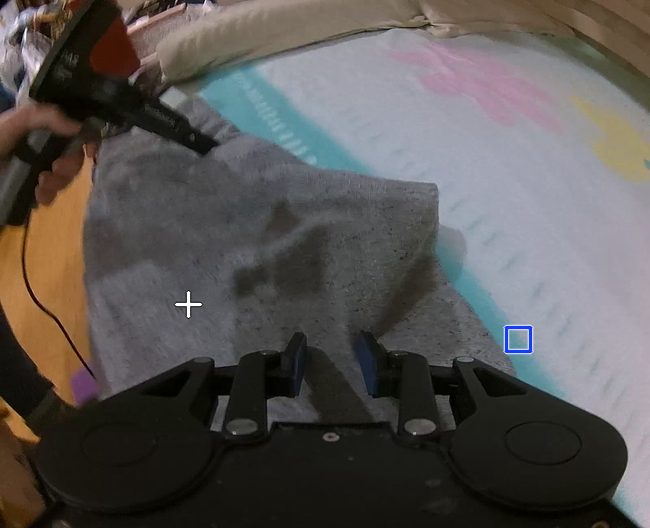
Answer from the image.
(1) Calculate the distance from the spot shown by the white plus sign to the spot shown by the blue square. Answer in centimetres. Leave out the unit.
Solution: 19.9
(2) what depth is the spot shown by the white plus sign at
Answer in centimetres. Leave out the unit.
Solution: 16.8
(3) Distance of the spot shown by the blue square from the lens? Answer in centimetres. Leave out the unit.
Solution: 14.9
